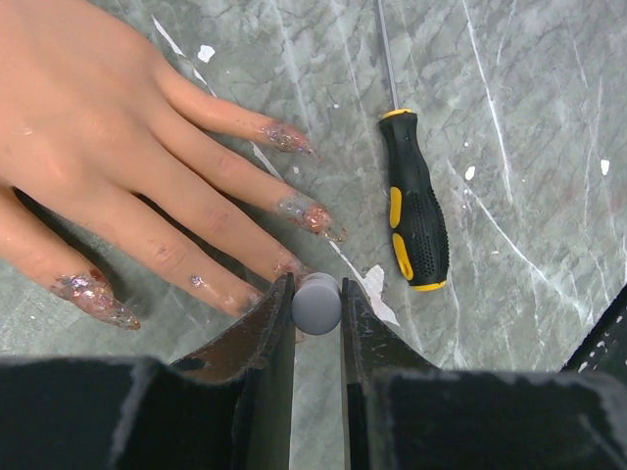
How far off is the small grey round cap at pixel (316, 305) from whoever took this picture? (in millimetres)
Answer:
126
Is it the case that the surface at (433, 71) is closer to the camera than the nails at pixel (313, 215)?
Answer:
no
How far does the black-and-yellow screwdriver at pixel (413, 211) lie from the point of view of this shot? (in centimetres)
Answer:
18.9
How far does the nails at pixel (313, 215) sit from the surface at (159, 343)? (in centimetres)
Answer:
8.1
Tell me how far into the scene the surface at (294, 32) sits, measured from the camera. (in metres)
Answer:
0.191
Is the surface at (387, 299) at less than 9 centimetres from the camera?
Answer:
no
